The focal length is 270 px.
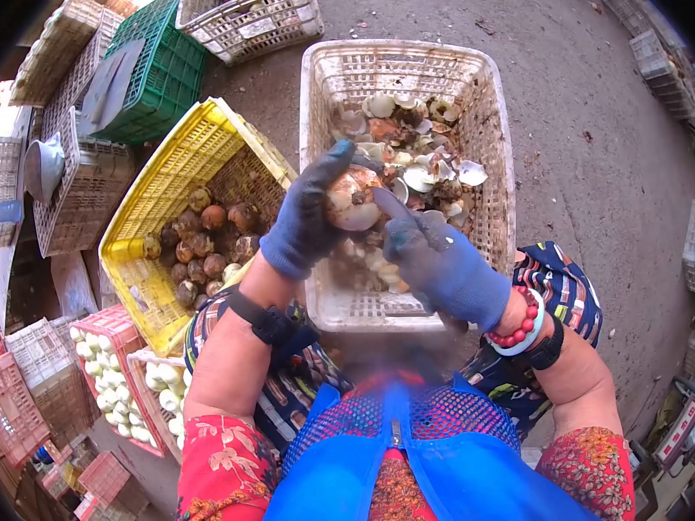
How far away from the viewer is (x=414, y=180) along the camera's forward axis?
18.66 inches

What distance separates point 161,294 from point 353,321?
568mm

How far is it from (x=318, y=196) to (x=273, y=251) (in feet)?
0.224

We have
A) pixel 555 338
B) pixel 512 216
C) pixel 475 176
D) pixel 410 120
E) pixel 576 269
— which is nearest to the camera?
pixel 555 338

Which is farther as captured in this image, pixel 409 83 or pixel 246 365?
pixel 409 83

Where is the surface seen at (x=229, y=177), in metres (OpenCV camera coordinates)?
(-0.340, -0.245, 0.695)

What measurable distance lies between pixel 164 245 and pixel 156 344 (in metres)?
0.300

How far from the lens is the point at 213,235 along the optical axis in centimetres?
70.1

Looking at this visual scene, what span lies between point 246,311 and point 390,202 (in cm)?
17.5

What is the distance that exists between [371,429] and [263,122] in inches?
30.43

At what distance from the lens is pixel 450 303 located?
207mm

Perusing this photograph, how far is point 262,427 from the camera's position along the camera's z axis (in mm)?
307

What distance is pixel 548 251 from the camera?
34.0 centimetres

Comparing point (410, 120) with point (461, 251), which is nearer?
point (461, 251)

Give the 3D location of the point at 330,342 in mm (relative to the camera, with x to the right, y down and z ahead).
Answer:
(-49, 236, 752)

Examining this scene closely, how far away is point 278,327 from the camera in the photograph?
25.9cm

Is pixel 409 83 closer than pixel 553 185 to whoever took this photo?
Yes

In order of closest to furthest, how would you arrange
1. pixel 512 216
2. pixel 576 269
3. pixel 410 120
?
pixel 576 269 < pixel 512 216 < pixel 410 120

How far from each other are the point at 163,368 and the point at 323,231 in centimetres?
55.8

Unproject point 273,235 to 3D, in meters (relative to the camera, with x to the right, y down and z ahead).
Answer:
(-0.072, -0.025, 0.255)

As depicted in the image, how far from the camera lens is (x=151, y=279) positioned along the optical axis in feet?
2.093

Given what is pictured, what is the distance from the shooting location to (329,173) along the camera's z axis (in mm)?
228

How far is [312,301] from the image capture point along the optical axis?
433 mm
